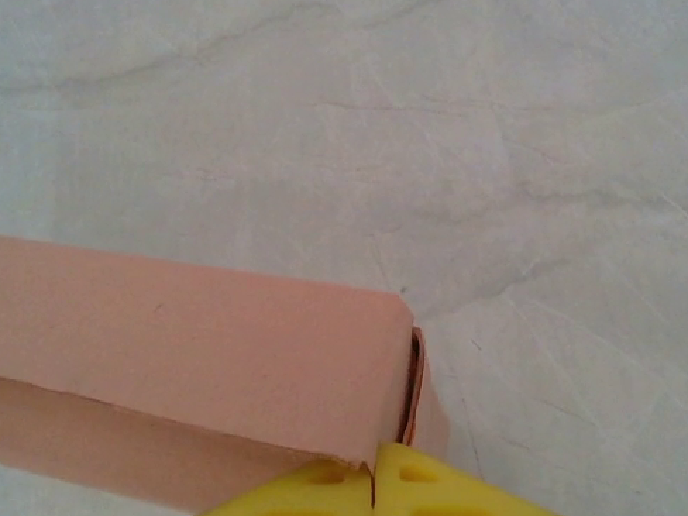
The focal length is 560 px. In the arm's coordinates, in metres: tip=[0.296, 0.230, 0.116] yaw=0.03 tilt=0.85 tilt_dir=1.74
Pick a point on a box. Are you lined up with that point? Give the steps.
Box: pixel (165, 382)
Spot straight below the gripper: (421, 483)
Gap right in the image ≈ -0.032 m
Gap up in the image ≈ 0.014 m
Image right, in the arm's axes = (cos(yaw), sin(yaw)) = (cos(0.03), sin(0.03)) = (1.000, 0.030)
Image up, in the arm's axes = (-sin(yaw), cos(yaw)) = (-0.030, 1.000)
Move = gap right × image right + gap up × image up = -0.032 × (1.000, 0.030) + 0.014 × (-0.030, 1.000) = (-0.032, 0.013) m
Target = tip + move = (0.296, 0.230) + (-0.032, 0.013) = (0.264, 0.243) m
Distance to move = √((-0.032)² + 0.013²) = 0.035 m
Lined up (within 0.02 m)? 0.035 ≥ 0.02, so no
